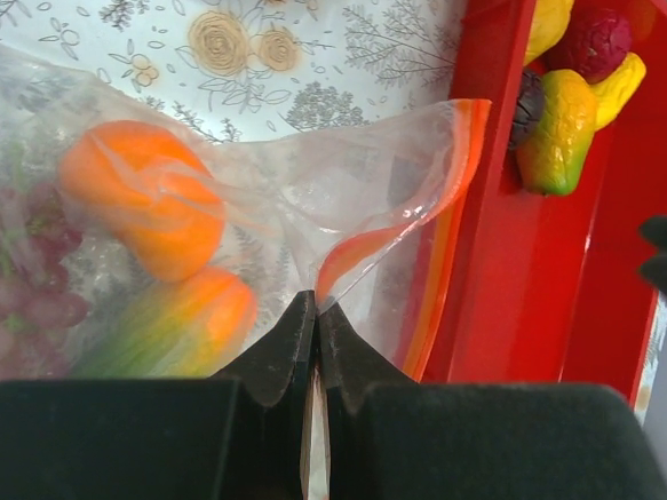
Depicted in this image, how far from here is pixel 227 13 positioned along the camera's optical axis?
281 millimetres

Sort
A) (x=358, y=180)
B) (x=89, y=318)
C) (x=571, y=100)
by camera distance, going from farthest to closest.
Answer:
(x=571, y=100), (x=358, y=180), (x=89, y=318)

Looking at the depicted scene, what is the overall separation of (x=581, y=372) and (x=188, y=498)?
0.571m

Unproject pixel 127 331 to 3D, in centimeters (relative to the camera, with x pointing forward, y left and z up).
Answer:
(24.8, 11.6, -4.6)

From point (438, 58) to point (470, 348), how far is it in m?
0.266

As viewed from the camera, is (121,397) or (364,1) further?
(364,1)

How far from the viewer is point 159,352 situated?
0.229 metres

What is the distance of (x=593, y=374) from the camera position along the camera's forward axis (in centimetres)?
49.6

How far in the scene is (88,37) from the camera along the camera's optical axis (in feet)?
0.796

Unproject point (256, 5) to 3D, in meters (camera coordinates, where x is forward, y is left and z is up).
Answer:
(0.290, 0.050, 0.160)

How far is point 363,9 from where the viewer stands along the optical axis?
0.333 metres

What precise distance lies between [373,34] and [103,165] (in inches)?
8.95

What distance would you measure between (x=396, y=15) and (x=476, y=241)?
0.187m

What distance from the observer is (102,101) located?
0.820 feet

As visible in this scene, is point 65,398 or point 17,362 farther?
point 17,362

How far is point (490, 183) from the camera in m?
0.315

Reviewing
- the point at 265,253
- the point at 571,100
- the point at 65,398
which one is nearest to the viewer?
the point at 65,398

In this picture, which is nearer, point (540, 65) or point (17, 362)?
point (17, 362)

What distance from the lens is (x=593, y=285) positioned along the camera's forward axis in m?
0.510

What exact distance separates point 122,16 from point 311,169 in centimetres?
15.0

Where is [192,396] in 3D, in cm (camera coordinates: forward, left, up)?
(3.2, 1.0, -1.0)

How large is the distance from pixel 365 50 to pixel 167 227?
0.690 feet

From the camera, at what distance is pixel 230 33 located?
28.4 centimetres
